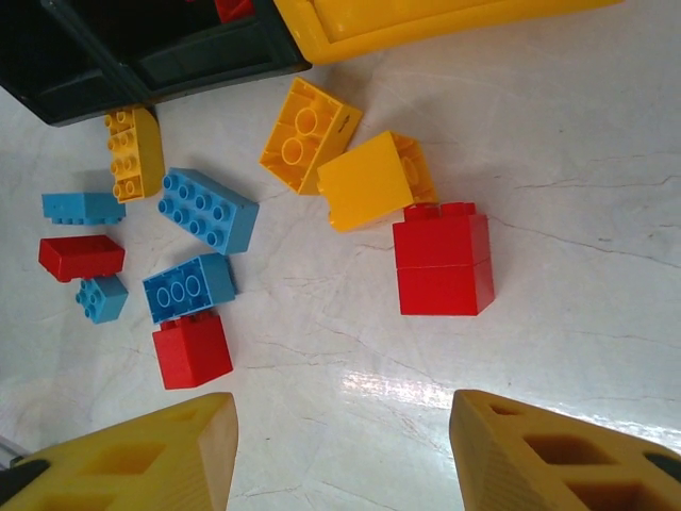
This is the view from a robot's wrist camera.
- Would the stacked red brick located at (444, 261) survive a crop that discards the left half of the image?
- Yes.
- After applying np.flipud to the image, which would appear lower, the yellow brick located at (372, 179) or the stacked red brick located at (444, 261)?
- The yellow brick.
